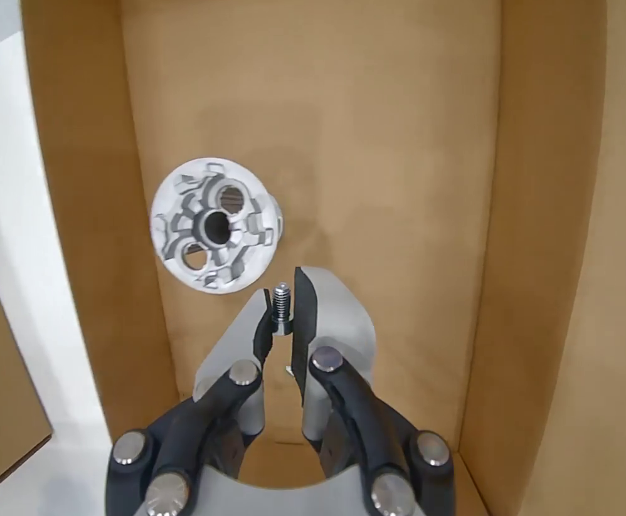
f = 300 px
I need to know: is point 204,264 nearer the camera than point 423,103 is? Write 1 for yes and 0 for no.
1

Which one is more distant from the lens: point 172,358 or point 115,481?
Point 172,358.

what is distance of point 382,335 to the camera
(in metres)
0.191m.

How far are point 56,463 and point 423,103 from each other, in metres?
0.412m.

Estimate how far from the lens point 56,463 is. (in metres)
0.249m.

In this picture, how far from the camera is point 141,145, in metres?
0.175m.

